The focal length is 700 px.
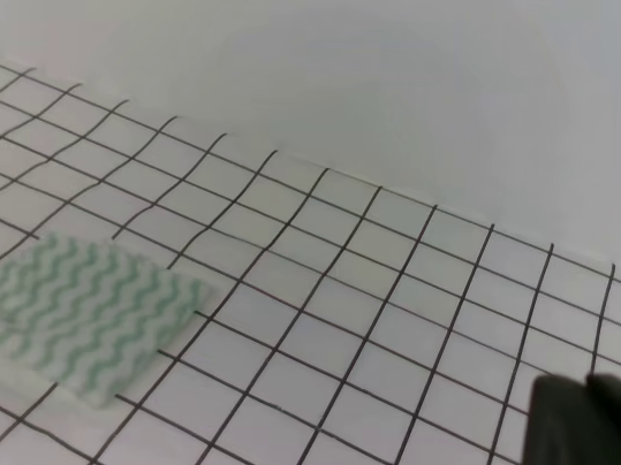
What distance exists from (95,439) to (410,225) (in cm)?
29.3

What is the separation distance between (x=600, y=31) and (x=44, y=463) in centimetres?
41.5

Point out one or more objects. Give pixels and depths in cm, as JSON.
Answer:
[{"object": "black-gridded cloth", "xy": [399, 294], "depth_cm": 48.8}, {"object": "towel", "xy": [77, 310], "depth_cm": 40.8}]

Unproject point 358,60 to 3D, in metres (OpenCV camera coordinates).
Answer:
(0.036, -0.130, 0.534)

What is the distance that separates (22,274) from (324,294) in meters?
0.19

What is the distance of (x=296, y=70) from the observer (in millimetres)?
559

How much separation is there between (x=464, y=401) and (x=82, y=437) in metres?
0.22

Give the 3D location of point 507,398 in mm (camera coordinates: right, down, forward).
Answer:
(122, 103, 438)

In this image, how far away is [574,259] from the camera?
555mm

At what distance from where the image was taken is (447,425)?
0.41m

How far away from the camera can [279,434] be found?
1.259ft

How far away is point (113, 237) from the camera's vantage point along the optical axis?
0.47 meters

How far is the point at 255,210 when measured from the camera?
1.725ft

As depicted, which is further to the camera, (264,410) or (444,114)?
(444,114)

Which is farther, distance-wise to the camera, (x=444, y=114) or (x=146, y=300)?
(x=444, y=114)

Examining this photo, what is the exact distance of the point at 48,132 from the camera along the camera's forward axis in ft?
1.80

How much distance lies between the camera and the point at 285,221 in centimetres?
52.2
